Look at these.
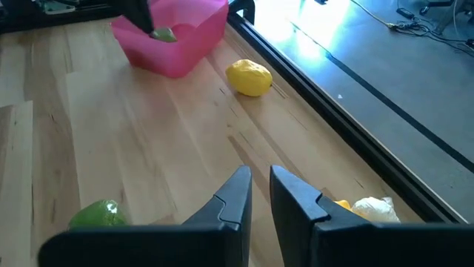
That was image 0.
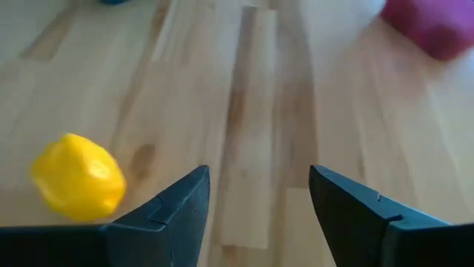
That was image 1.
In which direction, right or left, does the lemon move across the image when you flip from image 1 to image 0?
right
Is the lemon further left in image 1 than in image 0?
yes
